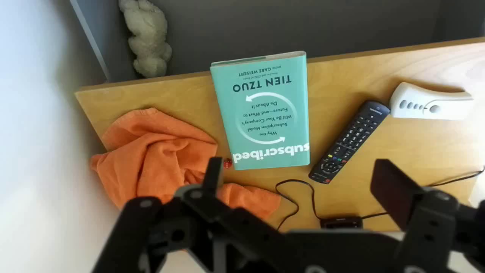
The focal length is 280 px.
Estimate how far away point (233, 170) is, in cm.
63.7
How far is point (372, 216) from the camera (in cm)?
68.9
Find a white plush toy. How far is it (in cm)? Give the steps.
Pixel: (147, 38)
Edge pixels: (127, 41), (167, 31)
Span in the image = √((167 − 127)² + (41 − 31)²) = 41 px
True span ≈ 9.6 cm
Depth = focal length × true span ÷ span in the image = 280 × 9.6 ÷ 41 = 65.6 cm
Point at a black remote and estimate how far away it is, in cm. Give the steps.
Pixel: (348, 141)
Edge pixels: (314, 180), (381, 103)
Span in the image = √((381 − 314)² + (180 − 103)²) = 102 px
True span ≈ 21.1 cm
Depth = focal length × true span ÷ span in the image = 280 × 21.1 ÷ 102 = 57.9 cm
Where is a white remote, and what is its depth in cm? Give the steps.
Pixel: (428, 102)
Edge pixels: (430, 119), (432, 90)
Span in the image = √((432 − 430)² + (119 − 90)²) = 29 px
True span ≈ 5.1 cm
Depth = focal length × true span ÷ span in the image = 280 × 5.1 ÷ 29 = 49.2 cm
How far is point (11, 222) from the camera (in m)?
0.469
